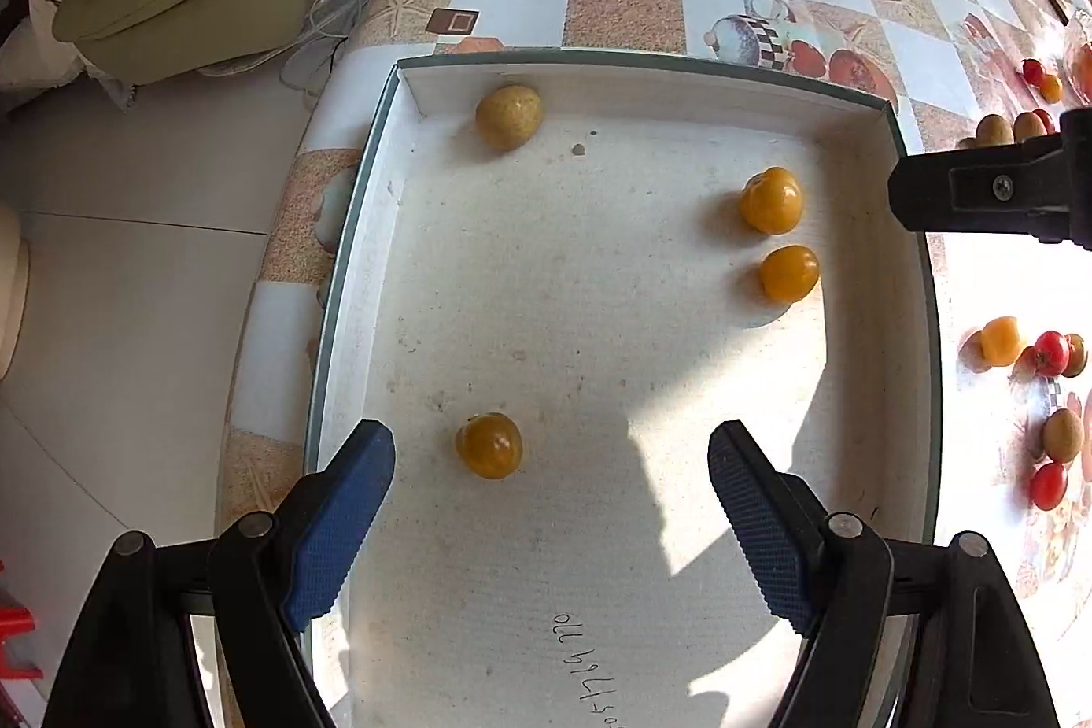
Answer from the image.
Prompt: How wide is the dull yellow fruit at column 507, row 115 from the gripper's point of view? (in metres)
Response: 0.028 metres

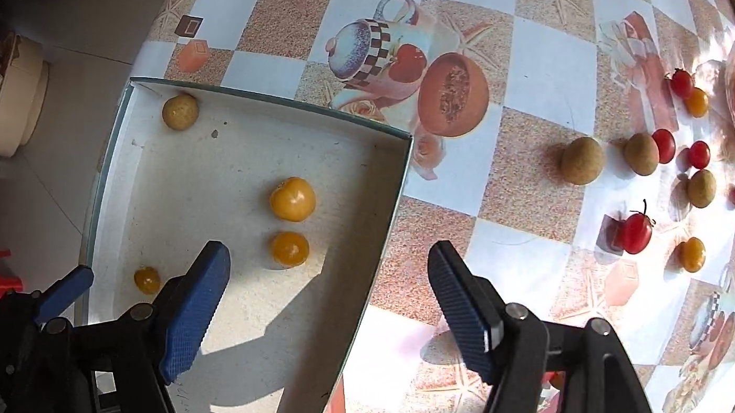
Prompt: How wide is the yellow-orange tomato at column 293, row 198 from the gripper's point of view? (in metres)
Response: 0.025 metres

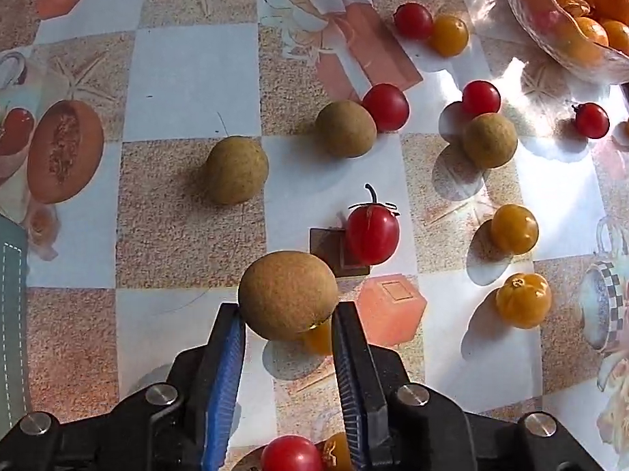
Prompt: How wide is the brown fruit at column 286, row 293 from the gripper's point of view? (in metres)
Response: 0.027 metres

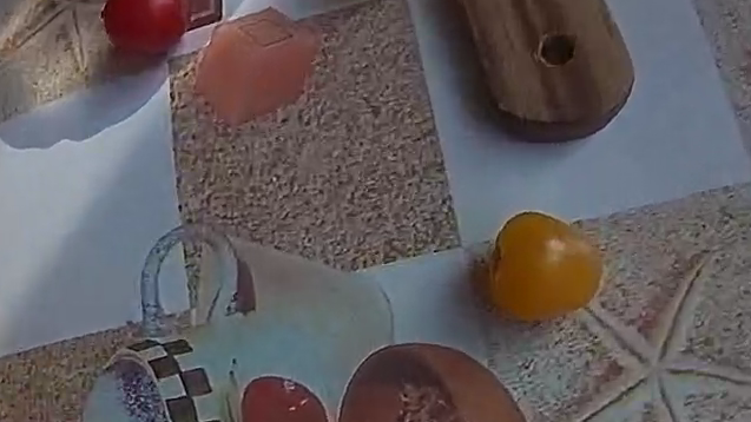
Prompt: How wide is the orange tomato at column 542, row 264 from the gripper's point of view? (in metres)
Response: 0.021 metres

